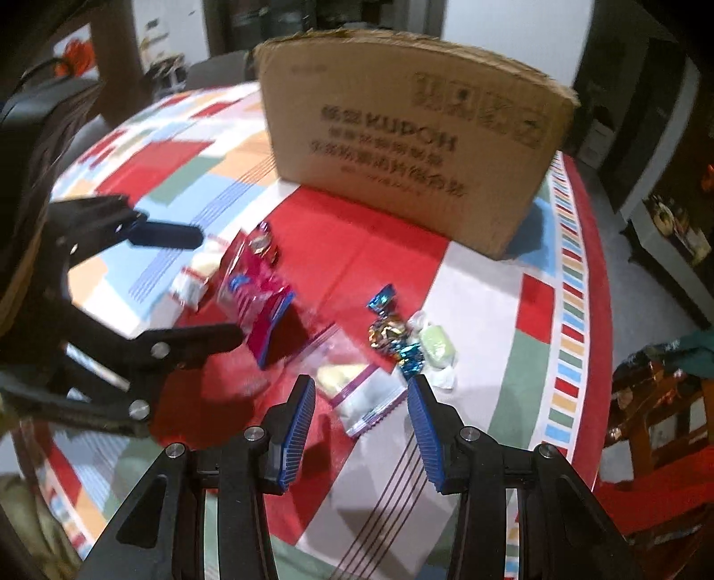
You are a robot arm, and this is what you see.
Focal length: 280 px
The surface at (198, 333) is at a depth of 11 cm.
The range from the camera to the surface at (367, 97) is 14 cm.
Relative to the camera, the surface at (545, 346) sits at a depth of 17 cm.
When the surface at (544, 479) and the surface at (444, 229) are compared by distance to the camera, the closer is the surface at (544, 479).
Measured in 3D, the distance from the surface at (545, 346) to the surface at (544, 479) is 15 cm.
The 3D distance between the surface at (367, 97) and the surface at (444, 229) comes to 12 cm.
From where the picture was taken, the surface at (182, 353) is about 10 cm away.
